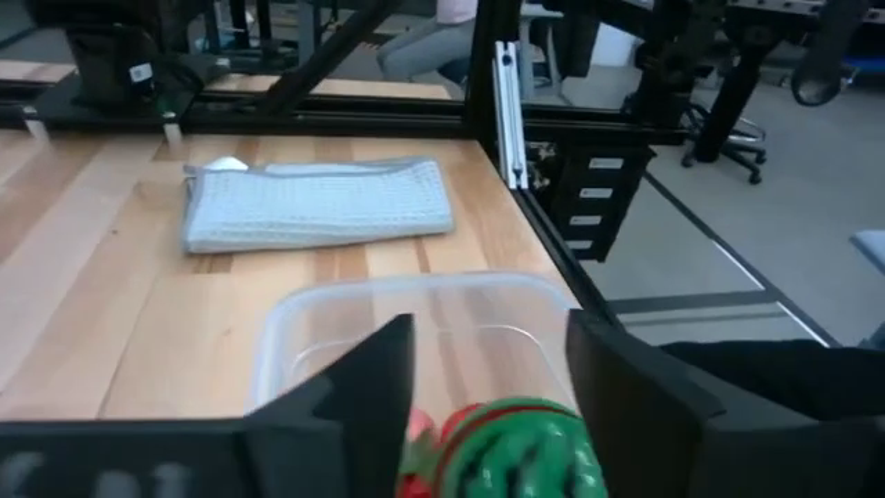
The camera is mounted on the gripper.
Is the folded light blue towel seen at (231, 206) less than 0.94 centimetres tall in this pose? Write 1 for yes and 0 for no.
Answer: 0
